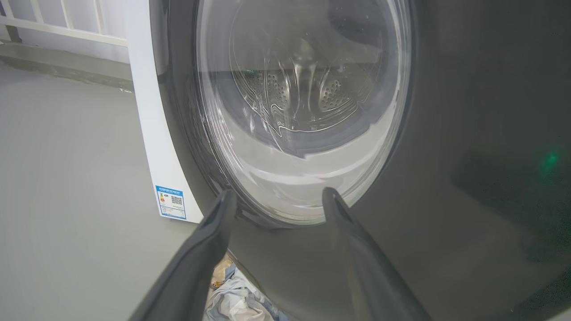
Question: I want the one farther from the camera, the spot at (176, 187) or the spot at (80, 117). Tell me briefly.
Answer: The spot at (80, 117).

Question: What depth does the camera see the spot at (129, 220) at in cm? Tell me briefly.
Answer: About 57.4 centimeters.

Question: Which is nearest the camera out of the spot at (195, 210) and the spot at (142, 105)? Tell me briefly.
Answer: The spot at (142, 105), I think.

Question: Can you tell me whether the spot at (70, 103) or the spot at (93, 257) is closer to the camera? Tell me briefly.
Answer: It looks like the spot at (93, 257) is nearer.

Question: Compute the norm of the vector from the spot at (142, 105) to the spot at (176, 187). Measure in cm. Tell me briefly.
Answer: 19.9 centimeters or so.

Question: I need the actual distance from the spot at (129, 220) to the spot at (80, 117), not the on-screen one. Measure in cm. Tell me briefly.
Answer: Somewhere around 59.0 centimeters.

